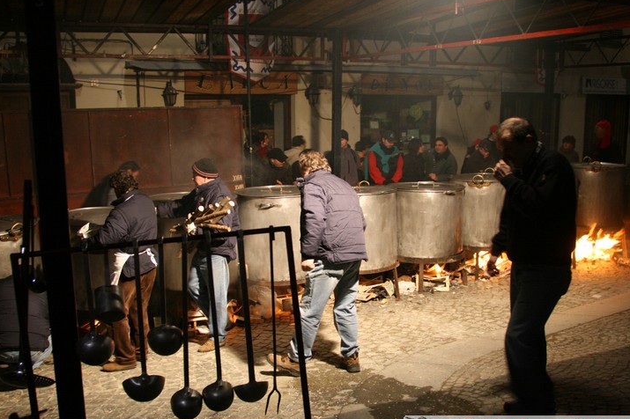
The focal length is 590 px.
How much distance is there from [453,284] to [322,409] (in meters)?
4.40

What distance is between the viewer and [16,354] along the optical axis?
496 centimetres

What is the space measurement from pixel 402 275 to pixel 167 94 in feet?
25.4

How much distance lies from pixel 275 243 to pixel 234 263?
0.55 metres

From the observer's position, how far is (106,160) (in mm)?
9306

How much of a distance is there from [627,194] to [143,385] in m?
9.62

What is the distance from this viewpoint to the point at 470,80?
17904mm

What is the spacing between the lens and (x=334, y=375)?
5.38m

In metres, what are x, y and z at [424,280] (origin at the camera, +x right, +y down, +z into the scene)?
(1.58, 1.03, 8.50)

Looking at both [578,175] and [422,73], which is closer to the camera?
[578,175]

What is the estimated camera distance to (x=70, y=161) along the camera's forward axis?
911 cm

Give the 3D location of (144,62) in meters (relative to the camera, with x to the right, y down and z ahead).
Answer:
(-3.83, -3.29, 13.19)

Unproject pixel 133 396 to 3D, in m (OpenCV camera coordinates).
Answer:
(-0.90, 0.93, 2.93)

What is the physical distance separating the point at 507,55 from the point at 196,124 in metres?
12.0

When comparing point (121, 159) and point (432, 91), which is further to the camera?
point (432, 91)

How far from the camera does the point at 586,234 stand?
985cm

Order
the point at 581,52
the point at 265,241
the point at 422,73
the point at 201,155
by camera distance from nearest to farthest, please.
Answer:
1. the point at 265,241
2. the point at 201,155
3. the point at 422,73
4. the point at 581,52

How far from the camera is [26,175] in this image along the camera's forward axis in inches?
358

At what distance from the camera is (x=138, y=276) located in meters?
2.87

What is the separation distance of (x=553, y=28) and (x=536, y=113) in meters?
7.34

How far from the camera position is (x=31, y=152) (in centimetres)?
895

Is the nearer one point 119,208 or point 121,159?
point 119,208

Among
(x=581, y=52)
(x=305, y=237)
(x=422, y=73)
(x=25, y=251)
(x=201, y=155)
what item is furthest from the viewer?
(x=581, y=52)
